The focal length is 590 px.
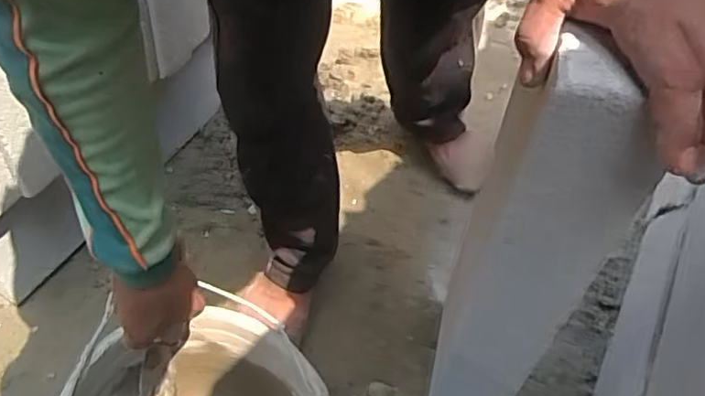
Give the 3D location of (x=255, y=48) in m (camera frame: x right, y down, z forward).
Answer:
(-0.100, -0.152, 0.585)

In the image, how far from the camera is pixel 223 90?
2.064ft

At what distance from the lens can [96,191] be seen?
41.0 cm

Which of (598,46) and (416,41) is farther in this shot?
(416,41)

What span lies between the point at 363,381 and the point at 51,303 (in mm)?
491

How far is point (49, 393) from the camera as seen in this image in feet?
2.57

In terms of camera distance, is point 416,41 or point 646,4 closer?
point 646,4

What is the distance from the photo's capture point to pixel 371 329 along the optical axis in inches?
35.49

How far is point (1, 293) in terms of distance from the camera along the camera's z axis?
2.731 ft

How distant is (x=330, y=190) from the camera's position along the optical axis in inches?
33.72

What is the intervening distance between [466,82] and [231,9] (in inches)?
21.89

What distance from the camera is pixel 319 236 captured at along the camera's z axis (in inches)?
33.68

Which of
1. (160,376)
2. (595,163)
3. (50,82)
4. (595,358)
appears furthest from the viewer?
(595,358)

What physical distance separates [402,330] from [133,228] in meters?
0.55

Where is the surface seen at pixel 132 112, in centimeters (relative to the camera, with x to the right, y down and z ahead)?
(-16.3, -6.3, 41.2)

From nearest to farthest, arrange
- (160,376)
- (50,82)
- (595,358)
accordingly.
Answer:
(50,82) < (160,376) < (595,358)

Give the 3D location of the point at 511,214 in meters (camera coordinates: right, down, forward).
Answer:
(0.108, 0.011, 0.449)

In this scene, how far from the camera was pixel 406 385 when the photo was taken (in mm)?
852

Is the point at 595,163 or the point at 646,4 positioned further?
the point at 595,163

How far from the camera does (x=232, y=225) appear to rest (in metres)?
0.98

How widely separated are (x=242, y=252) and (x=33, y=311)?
0.34 m

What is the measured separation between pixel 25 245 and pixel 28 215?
0.05 meters

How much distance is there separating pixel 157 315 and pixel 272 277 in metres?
0.38
